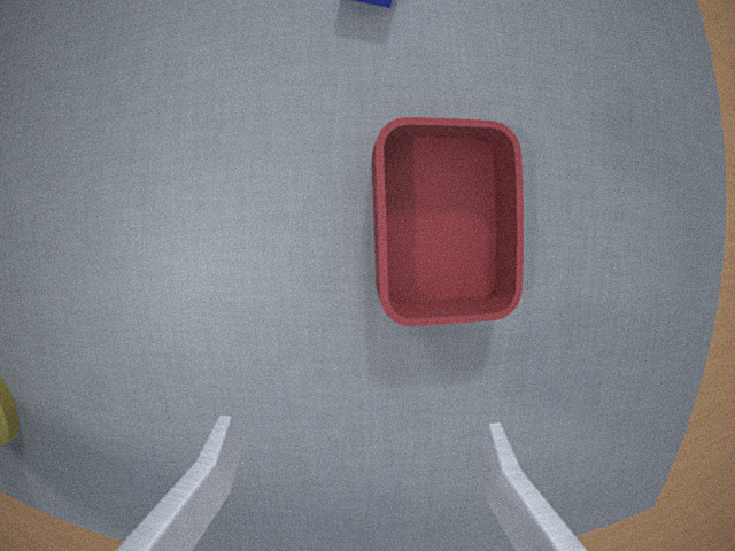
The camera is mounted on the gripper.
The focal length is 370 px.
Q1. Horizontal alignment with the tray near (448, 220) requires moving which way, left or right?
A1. right

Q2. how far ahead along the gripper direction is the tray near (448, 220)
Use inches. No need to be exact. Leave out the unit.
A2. 5

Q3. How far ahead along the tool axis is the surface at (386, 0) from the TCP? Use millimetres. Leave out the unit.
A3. 167

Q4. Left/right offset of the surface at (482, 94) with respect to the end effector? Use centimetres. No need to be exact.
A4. 7 right

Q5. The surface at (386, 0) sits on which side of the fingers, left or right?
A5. right

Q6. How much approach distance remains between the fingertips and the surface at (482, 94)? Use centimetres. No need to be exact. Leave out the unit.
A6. 16

